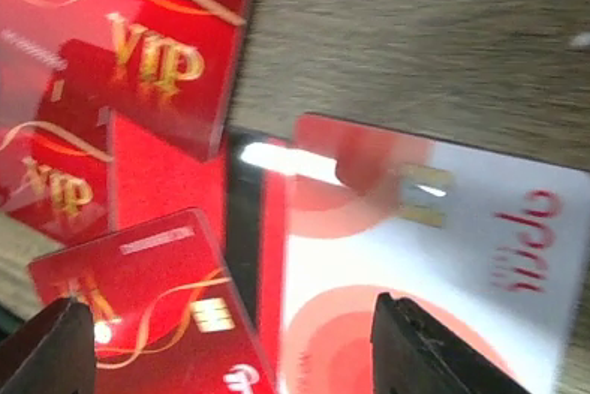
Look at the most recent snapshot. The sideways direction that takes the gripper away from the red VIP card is right.
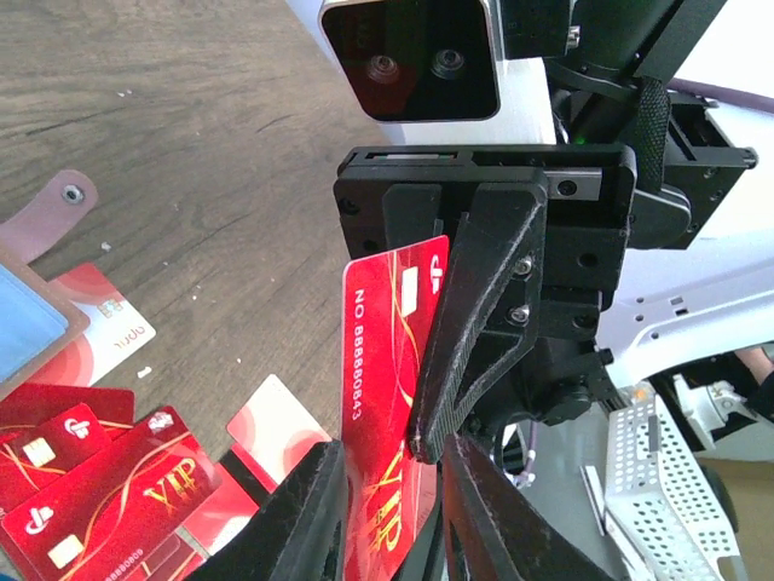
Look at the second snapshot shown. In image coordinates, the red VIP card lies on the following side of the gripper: left.
